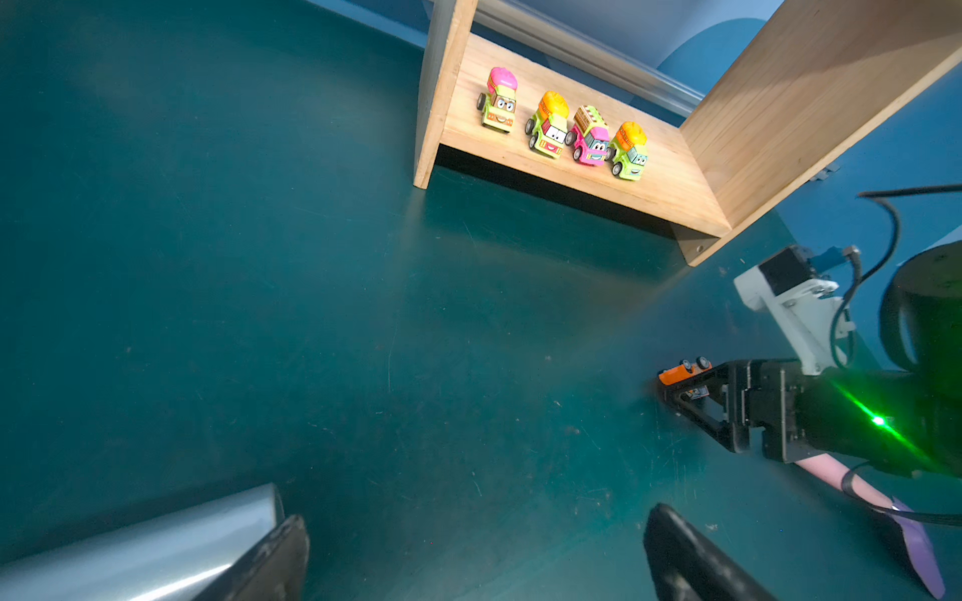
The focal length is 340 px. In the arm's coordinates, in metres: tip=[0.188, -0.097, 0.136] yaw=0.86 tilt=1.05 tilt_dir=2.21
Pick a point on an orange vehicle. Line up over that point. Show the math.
Orange vehicle: pixel (682, 371)
Going straight down, the gripper lands at: (392, 540)
Gap right in the picture ≈ 0.257 m
Gap up in the picture ≈ 0.130 m
Picture right, in the arm's axes = (cos(yaw), sin(yaw)) = (cos(0.86), sin(0.86)) = (0.652, 0.758)
Picture up, in the arm's axes = (-sin(yaw), cos(yaw)) = (-0.758, 0.652)
Move = gap right × picture right + gap up × picture up = 0.257 × (0.652, 0.758) + 0.130 × (-0.758, 0.652) = (0.069, 0.280) m
Goal = tip + move = (0.188, -0.097) + (0.069, 0.280) = (0.257, 0.183) m
Length of the move = √(0.069² + 0.280²) = 0.288 m
Already lined up (within 0.02 m)? 0.288 ≥ 0.02, so no
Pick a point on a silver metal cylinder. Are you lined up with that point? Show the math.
Silver metal cylinder: pixel (130, 551)
Going straight down, the gripper lands at: (392, 540)
Gap right in the picture ≈ -0.110 m
Gap up in the picture ≈ -0.005 m
Picture right, in the arm's axes = (cos(yaw), sin(yaw)) = (cos(0.86), sin(0.86)) = (0.652, 0.758)
Picture up, in the arm's axes = (-sin(yaw), cos(yaw)) = (-0.758, 0.652)
Move = gap right × picture right + gap up × picture up = -0.110 × (0.652, 0.758) + (-0.005) × (-0.758, 0.652) = (-0.068, -0.087) m
Goal = tip + move = (0.188, -0.097) + (-0.068, -0.087) = (0.120, -0.184) m
Length of the move = √((-0.068)² + (-0.087)²) = 0.110 m
Lined up (within 0.02 m)? 0.110 ≥ 0.02, so no
